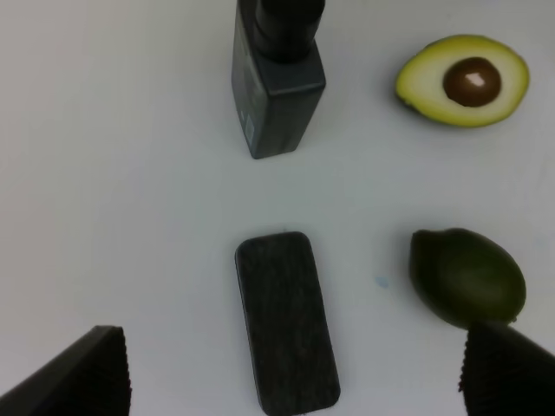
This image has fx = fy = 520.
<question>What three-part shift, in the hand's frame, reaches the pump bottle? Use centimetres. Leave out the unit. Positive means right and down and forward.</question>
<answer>(-0.6, -2.9, +17.1)</answer>
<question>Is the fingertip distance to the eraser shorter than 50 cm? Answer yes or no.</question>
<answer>yes</answer>
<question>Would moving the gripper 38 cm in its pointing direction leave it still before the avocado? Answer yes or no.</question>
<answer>no</answer>
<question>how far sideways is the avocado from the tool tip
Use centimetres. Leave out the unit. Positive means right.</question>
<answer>+11.1</answer>
